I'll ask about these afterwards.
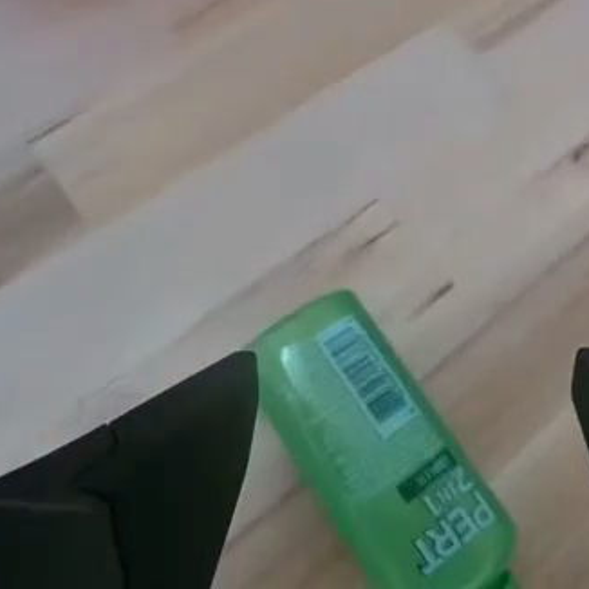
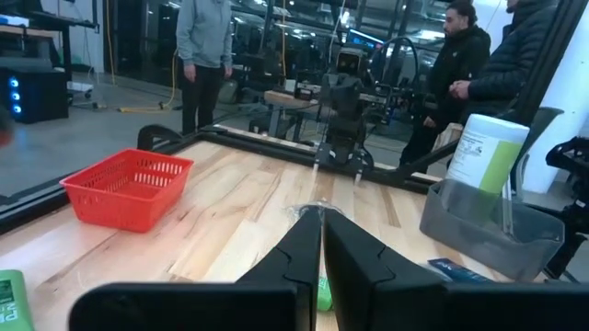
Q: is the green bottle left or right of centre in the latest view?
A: Left.
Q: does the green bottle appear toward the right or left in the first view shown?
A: Right.
